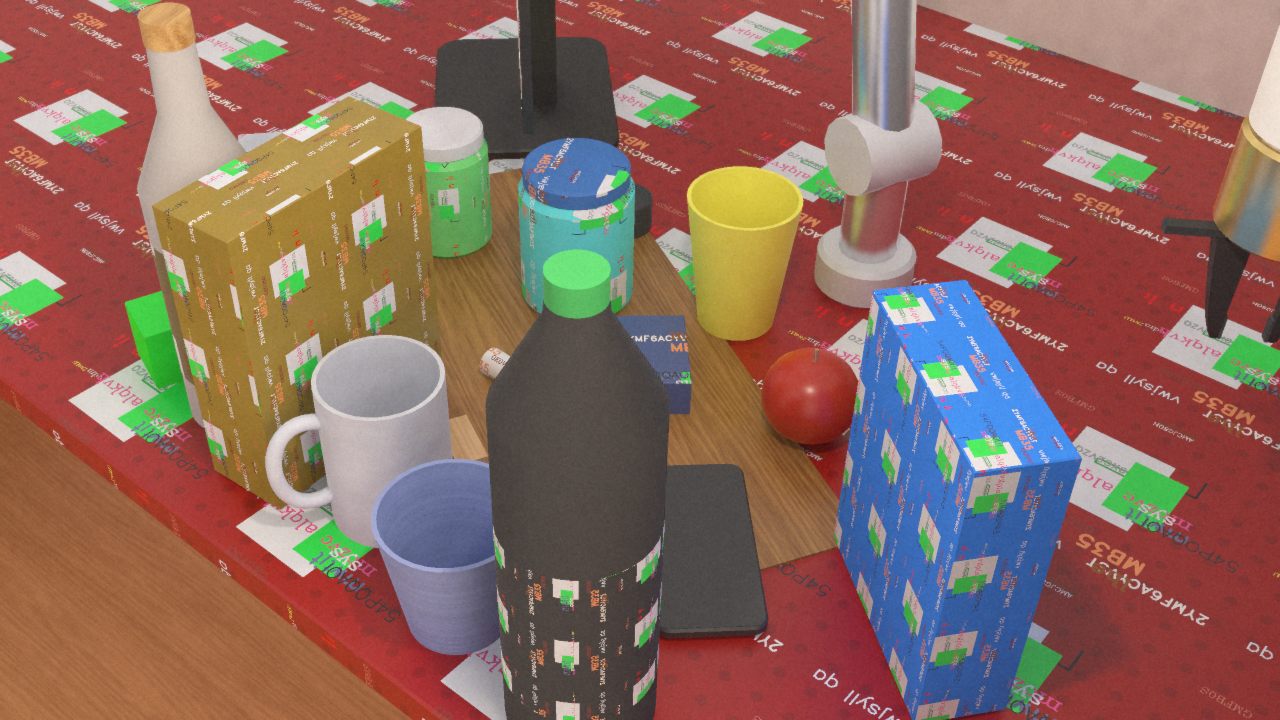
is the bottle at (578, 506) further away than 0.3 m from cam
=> yes
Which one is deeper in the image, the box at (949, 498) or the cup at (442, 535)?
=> the cup
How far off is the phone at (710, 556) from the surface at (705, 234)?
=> 0.247 m
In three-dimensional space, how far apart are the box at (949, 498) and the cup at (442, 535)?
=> 0.321 m
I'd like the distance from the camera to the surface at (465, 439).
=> 0.943 m
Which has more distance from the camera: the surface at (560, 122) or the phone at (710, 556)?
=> the surface at (560, 122)
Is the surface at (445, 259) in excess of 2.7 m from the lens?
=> no
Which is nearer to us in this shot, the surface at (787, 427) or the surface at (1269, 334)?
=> the surface at (1269, 334)
